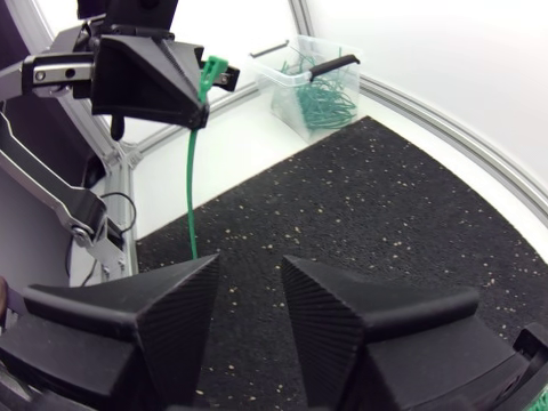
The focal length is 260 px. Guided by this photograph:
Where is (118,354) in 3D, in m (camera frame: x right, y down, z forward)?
(-0.025, 0.025, 0.032)

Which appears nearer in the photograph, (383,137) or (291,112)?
(383,137)

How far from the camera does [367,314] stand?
40mm

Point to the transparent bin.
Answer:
[339, 69]

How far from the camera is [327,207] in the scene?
42.5cm

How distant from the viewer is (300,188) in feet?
1.524

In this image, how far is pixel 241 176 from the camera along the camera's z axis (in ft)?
1.769

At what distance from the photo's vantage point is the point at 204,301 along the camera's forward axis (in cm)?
8.3

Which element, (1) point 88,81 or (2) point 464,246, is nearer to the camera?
(1) point 88,81

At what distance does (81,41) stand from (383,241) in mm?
434

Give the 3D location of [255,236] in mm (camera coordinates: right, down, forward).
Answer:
(-31, 52, 423)

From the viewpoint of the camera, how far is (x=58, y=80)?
3.87 inches

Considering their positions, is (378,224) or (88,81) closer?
(88,81)

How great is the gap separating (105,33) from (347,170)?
428 mm

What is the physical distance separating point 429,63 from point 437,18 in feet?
0.364

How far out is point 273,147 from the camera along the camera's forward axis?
22.74 inches

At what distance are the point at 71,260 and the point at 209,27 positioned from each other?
75.2 centimetres

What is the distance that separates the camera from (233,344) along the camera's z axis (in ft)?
1.034
